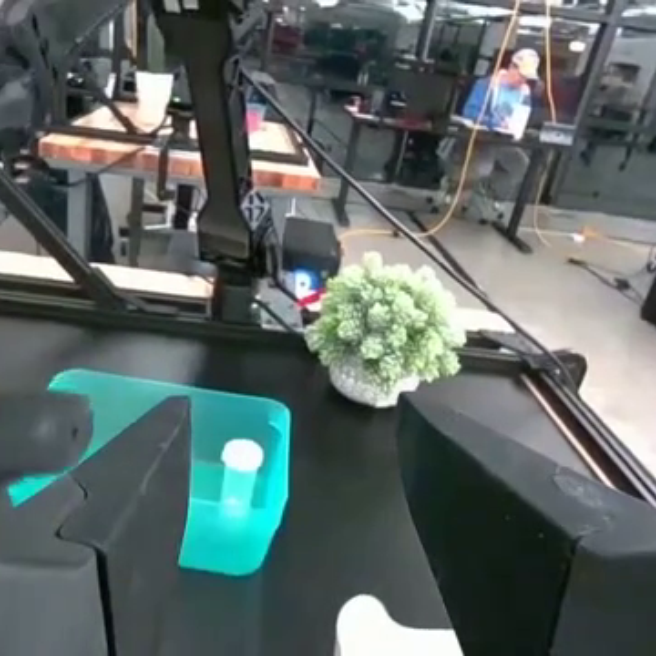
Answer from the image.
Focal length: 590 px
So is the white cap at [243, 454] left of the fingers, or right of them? The answer is left.
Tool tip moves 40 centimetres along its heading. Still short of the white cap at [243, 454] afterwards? no
